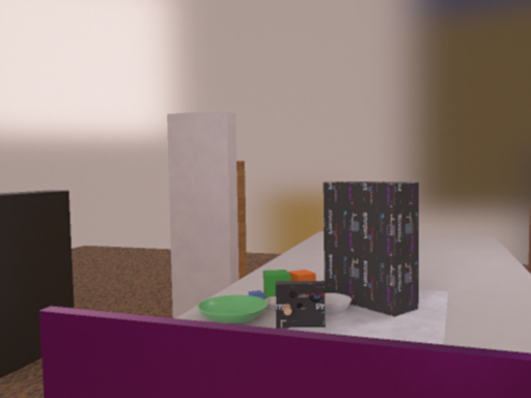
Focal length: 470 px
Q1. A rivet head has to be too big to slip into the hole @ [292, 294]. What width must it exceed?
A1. approx. 1.4 centimetres

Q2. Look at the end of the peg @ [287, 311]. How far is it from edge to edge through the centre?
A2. approx. 1.3 centimetres

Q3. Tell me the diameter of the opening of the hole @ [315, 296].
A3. approx. 2.2 centimetres

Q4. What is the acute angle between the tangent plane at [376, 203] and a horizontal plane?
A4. approx. 90°

